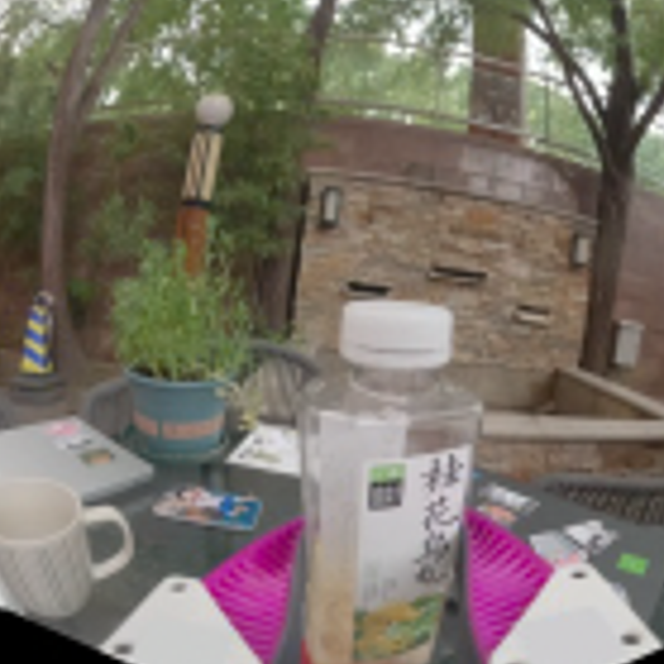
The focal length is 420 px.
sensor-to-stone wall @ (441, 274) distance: 10.6 ft.
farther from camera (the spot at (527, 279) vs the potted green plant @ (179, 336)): The spot at (527, 279).
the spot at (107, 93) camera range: 8.4 ft.
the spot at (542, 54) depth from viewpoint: 9.9 ft.
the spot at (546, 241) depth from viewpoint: 10.5 ft.
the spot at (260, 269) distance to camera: 9.9 ft.
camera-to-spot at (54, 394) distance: 8.4 ft.
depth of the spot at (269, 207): 8.9 ft.
